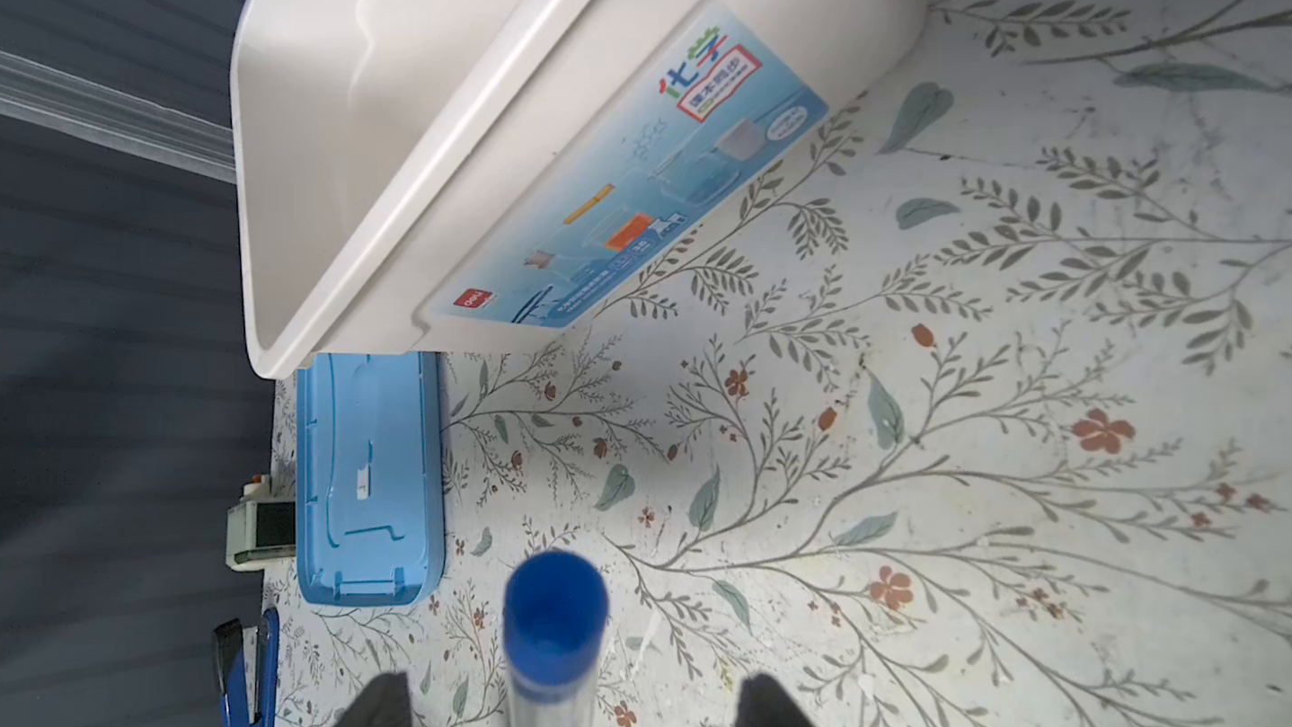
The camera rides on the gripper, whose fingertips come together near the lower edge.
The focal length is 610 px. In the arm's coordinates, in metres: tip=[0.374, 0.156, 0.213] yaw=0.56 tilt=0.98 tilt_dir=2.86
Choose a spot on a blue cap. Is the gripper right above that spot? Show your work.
Blue cap: at (553, 614)
Spot straight below the gripper: (566, 708)
Gap right in the image ≈ 0.006 m, ignoring height (the point only appears left of the landing spot because of the viewpoint)
Gap up in the image ≈ 0.015 m
Image right, in the arm's axes = (cos(yaw), sin(yaw)) = (cos(0.56), sin(0.56)) = (0.847, 0.531)
Image up, in the arm's axes = (-sin(yaw), cos(yaw)) = (-0.531, 0.847)
Move = gap right × image right + gap up × image up = 0.006 × (0.847, 0.531) + 0.015 × (-0.531, 0.847) = (-0.003, 0.016) m
Goal = tip + move = (0.374, 0.156) + (-0.003, 0.016) = (0.371, 0.172) m
Length of the move = √((-0.003)² + 0.016²) = 0.016 m
Lined up (within 0.02 m)? 0.016 < 0.02, so yes
